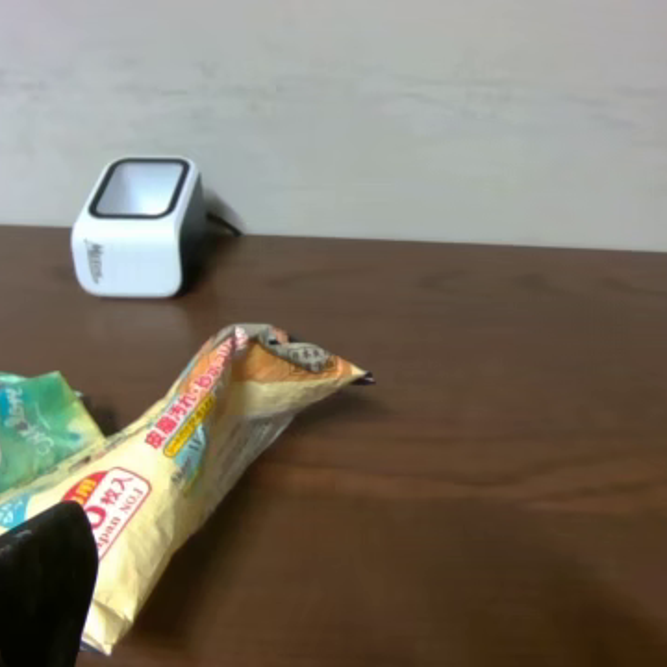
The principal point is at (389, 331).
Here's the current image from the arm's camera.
Question: How far is the white barcode scanner from the closed-fingertip point along each camera axis (x right, y down, z forward)? Report x, y, z in metres, measured from the fingertips.
Answer: -0.197, -0.123, 0.383

